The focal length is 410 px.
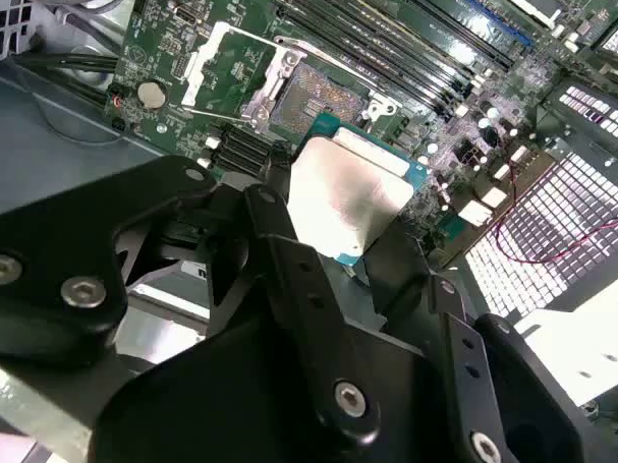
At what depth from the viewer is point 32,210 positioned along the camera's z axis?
69 mm

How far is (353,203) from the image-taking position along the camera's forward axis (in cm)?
14.7

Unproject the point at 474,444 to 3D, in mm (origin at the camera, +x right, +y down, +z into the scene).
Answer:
(27, 34, 65)

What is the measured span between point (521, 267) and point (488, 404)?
236 mm

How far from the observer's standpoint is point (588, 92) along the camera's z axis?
261mm

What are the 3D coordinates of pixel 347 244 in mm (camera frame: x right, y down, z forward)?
(15, 5, 158)

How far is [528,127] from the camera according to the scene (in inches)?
12.23

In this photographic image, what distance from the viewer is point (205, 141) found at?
1.059 feet

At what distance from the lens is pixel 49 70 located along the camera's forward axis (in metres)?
0.306

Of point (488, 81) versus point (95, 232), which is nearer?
point (95, 232)

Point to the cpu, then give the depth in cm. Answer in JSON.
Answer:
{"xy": [343, 195], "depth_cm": 14.5}

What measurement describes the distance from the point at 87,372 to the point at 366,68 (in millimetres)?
275

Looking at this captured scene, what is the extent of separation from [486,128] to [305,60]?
0.482 ft

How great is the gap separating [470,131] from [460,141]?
0.035ft

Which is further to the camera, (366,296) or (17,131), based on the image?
(366,296)

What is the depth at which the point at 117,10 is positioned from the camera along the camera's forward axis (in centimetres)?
28.1

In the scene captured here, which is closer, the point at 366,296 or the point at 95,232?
the point at 95,232

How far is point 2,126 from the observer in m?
0.256
